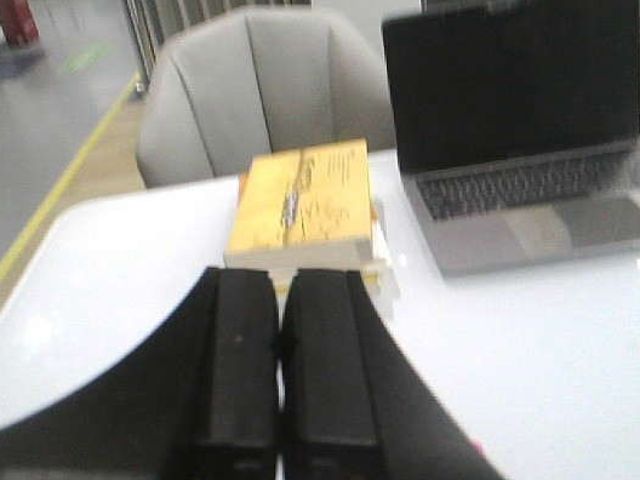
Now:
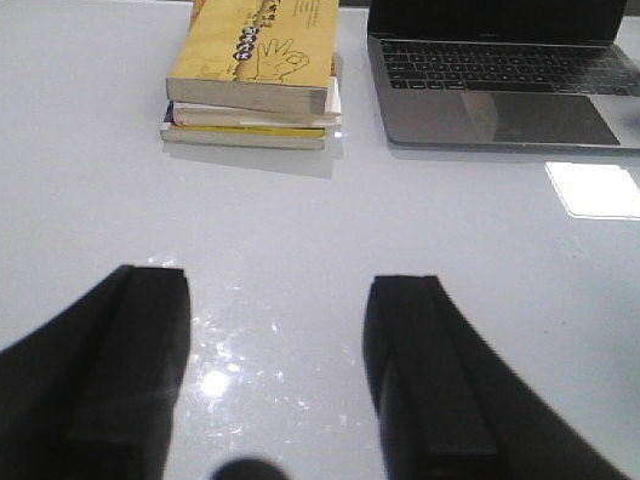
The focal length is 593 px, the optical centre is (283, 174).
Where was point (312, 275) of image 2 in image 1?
hidden
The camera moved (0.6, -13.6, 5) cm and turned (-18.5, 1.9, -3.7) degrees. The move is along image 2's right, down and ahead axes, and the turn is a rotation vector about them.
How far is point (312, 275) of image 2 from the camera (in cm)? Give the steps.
Match in image 1: hidden, so can't triangulate
Depth by eye ≈ 44.5 cm
